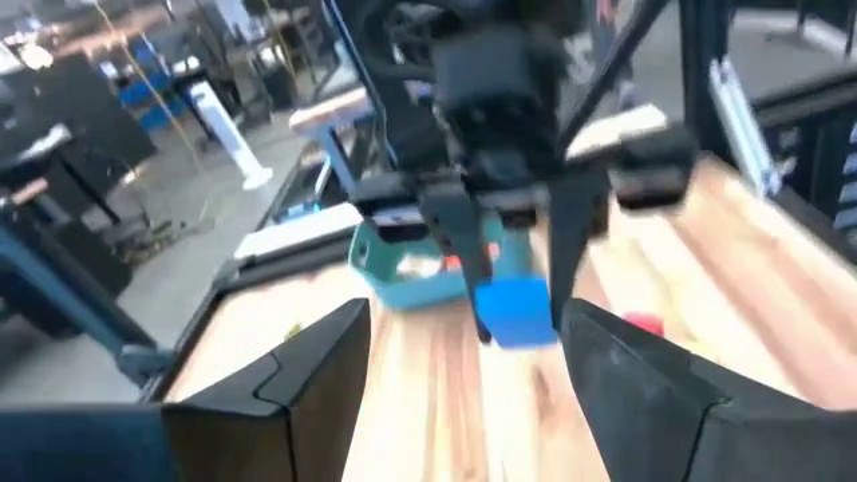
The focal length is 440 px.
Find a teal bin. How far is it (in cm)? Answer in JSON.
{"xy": [406, 293], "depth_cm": 48.0}
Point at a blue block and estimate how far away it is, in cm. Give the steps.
Location: (513, 299)
Edges: (481, 319), (550, 306)
Size in the image = √((550 − 481)² + (319 − 306)²) = 70 px
Actual size ≈ 3.0 cm
Depth = focal length × actual size ÷ size in the image = 440 × 3.0 ÷ 70 = 18.9 cm
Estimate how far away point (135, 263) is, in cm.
340.2
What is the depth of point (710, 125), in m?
0.507
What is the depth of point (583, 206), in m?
0.208
